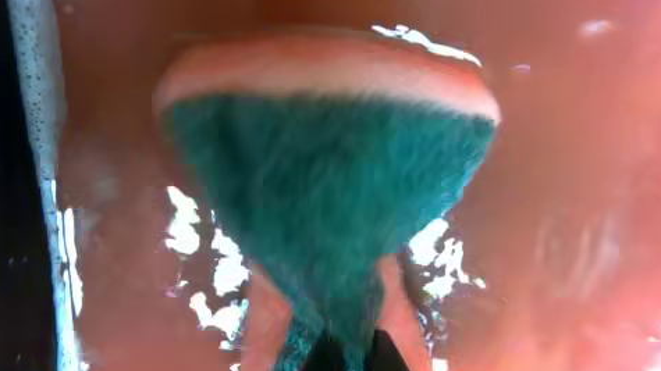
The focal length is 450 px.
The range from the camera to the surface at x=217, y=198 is 9.3 cm.
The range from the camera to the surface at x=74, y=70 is 8.6 cm.
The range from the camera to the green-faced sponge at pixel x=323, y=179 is 8.8 cm.
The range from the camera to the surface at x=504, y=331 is 11.4 cm.
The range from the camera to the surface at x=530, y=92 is 8.7 cm.
